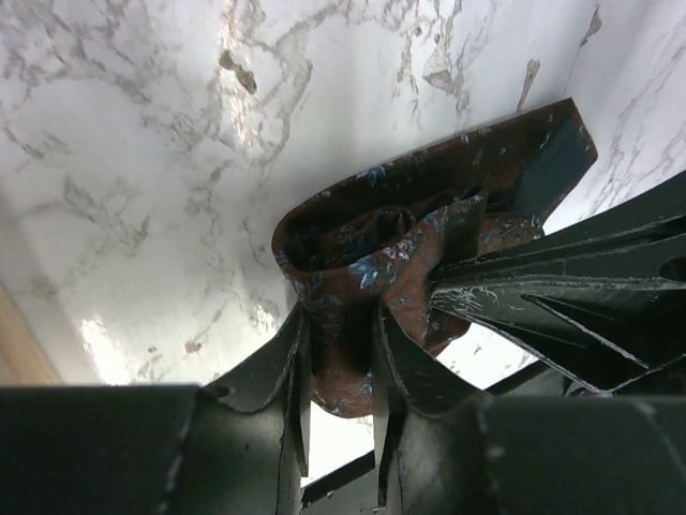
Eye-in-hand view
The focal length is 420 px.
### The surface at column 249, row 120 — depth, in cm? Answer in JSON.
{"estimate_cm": 12.1}

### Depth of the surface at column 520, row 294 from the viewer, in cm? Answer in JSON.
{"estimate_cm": 15.1}

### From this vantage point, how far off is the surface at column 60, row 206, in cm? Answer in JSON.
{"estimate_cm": 10.8}

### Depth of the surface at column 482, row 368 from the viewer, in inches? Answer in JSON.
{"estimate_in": 12.5}

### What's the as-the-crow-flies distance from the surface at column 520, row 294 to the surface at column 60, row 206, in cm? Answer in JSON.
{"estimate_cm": 14.6}

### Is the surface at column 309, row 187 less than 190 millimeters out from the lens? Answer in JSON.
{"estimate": true}

